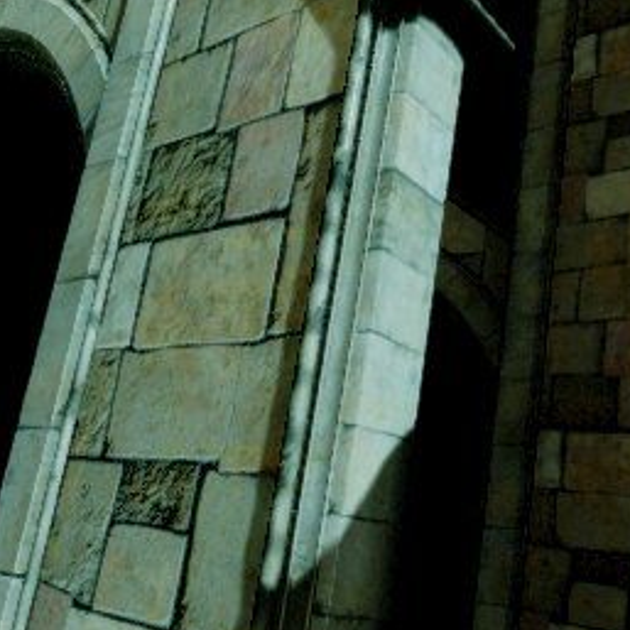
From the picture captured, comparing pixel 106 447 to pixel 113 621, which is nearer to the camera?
pixel 113 621

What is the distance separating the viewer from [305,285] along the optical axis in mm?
3832

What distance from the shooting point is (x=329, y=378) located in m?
3.61

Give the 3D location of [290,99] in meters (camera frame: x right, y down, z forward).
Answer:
(-0.12, -1.17, 4.38)

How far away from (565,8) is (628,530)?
23.1 ft

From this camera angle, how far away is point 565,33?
34.7 feet

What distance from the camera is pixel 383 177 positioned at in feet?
12.7

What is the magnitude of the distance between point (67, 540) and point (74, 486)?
1.00 ft

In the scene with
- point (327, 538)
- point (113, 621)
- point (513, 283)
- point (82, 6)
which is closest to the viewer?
point (327, 538)

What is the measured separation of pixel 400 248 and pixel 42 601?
2.81 m

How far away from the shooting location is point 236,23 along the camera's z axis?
197 inches

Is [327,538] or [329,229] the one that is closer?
[327,538]

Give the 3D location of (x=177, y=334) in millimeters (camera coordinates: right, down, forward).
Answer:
(-739, 119, 4406)

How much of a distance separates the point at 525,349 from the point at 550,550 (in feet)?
7.88

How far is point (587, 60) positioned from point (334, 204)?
25.9ft

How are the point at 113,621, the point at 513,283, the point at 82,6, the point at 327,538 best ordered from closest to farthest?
the point at 327,538 → the point at 113,621 → the point at 82,6 → the point at 513,283

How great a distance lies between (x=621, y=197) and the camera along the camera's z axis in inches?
365

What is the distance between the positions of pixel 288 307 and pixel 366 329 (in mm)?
446

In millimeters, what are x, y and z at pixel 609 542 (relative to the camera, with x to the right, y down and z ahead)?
(3171, 2458, 8077)

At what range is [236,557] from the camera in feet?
11.7

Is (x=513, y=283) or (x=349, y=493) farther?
(x=513, y=283)

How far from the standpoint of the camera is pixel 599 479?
8371 mm

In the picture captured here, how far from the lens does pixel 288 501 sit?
340 centimetres
